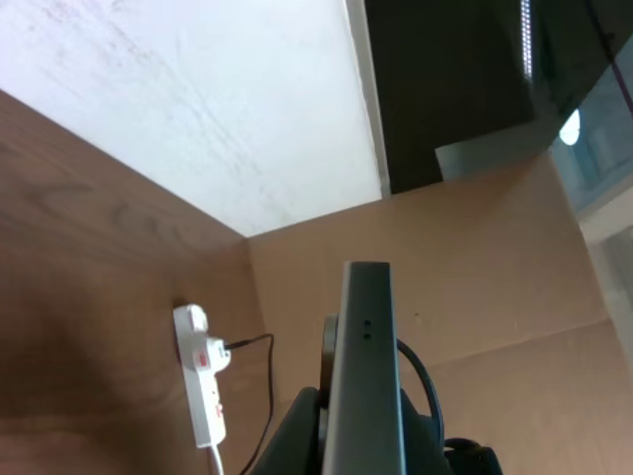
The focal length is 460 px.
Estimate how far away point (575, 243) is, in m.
1.013
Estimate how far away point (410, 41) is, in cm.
61.2
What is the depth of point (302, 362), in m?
1.068
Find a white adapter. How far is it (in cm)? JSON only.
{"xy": [204, 355], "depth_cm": 64.8}
